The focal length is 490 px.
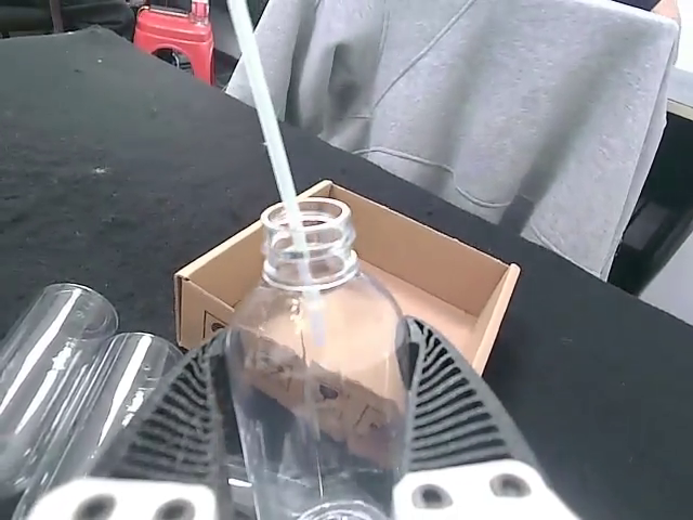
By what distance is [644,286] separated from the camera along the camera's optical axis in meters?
1.22

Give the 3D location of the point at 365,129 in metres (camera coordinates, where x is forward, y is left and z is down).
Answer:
(0.638, -0.033, -0.162)

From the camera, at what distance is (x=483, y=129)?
0.58m

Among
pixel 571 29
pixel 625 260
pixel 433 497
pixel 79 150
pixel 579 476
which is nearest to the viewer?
pixel 433 497

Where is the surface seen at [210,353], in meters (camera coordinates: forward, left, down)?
(0.112, 0.029, 0.023)

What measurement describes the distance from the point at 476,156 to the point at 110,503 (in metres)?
0.57

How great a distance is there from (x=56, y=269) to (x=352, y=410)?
10.62 inches

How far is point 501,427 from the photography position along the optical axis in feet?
0.30

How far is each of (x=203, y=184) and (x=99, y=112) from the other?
0.516 feet

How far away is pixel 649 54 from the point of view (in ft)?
1.69

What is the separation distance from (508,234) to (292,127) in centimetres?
26.3

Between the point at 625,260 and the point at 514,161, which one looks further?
the point at 625,260

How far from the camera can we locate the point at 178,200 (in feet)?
1.32

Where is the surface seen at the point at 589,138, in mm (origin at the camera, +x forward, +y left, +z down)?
(535, -270, -125)

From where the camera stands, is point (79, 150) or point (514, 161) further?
point (514, 161)

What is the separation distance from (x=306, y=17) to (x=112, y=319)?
1.689ft

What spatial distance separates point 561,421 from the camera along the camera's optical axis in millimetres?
288

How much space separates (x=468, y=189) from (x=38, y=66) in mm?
509

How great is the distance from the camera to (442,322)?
338mm

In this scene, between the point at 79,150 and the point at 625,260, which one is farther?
the point at 625,260

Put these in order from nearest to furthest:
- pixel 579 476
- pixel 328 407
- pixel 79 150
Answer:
pixel 328 407, pixel 579 476, pixel 79 150

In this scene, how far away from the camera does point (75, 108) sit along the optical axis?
0.49 m

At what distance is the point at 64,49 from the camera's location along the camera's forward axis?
1.942 feet
